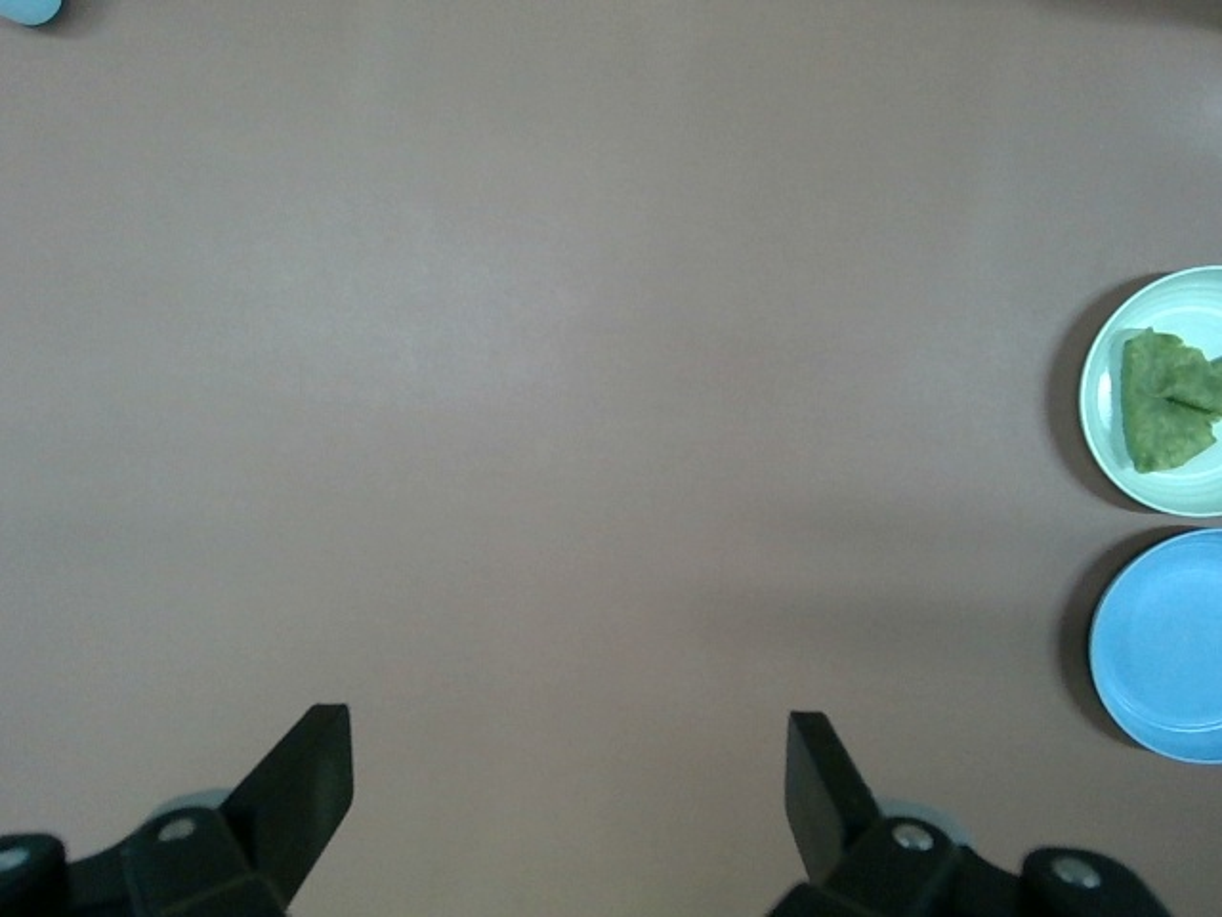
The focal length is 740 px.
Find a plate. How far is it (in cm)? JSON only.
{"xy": [1156, 631], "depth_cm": 62.3}
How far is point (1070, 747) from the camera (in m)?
0.64
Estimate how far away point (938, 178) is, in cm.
60.0
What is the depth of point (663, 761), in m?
0.65
